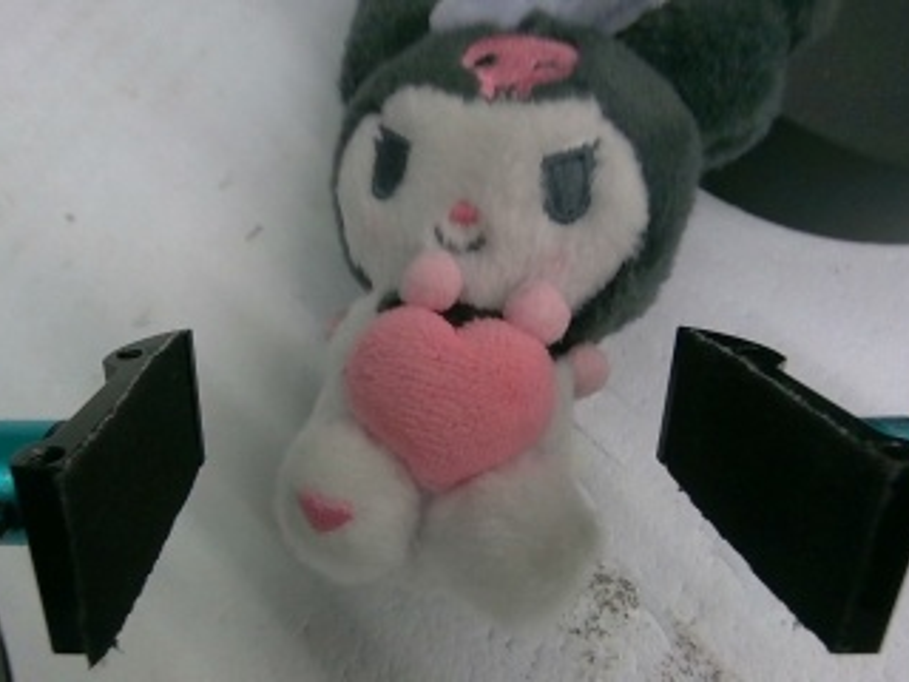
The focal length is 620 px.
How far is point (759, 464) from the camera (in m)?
0.07
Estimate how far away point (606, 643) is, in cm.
12.5
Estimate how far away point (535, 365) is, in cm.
8.5
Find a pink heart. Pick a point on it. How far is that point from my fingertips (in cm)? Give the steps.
Where the fingertips would meet: at (415, 375), depth: about 11.2 cm
Pink heart: at (447, 387), depth: about 8.3 cm
Ahead = object depth - fingertip depth = 8.3 - 11.2 = -2.9 cm
Right of the fingertips: about 0.2 cm
Down from the fingertips: about 0.0 cm
Distance = sqrt(ahead^2 + right^2 + down^2) = sqrt((-2.9)^2 + 0.2^2 + 0.0^2) = 2.9 cm
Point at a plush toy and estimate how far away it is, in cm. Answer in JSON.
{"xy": [543, 115], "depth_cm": 9.2}
